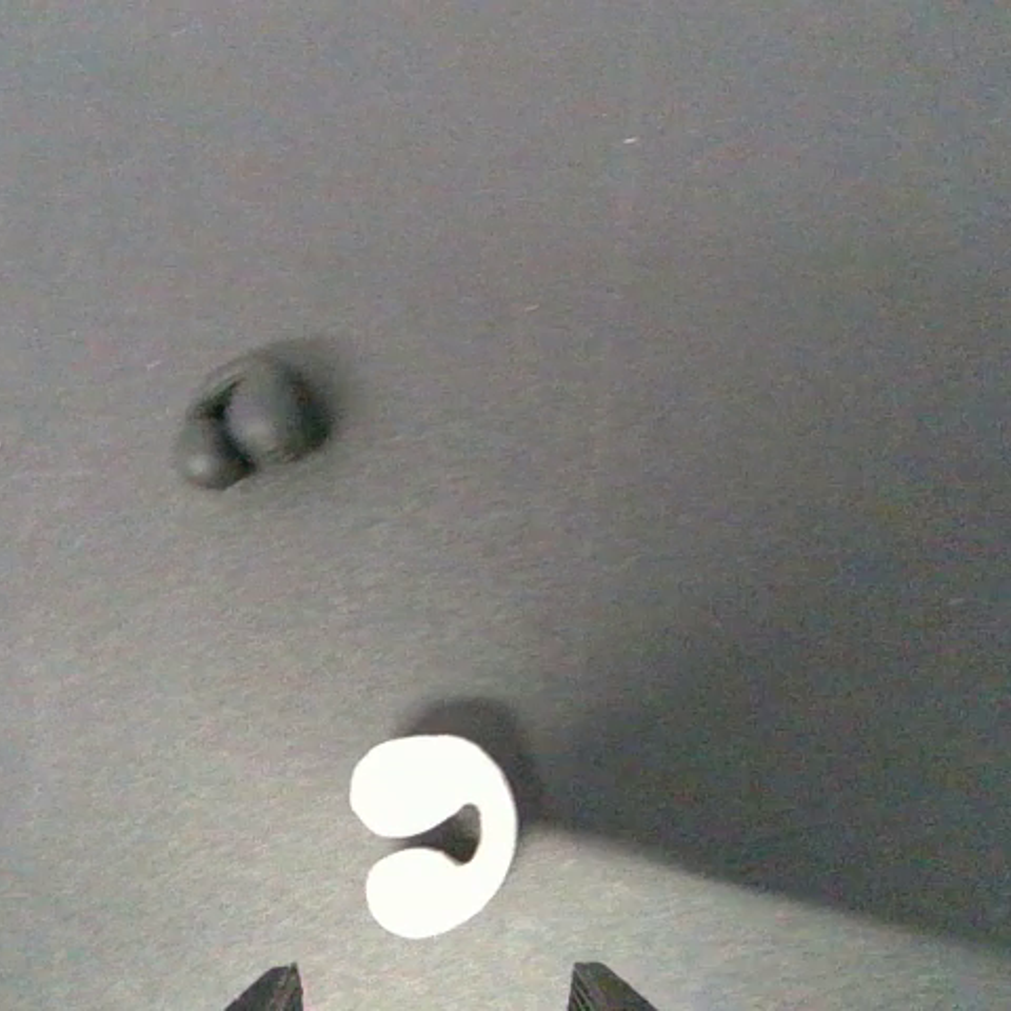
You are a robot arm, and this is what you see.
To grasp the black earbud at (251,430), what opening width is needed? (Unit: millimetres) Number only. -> 25
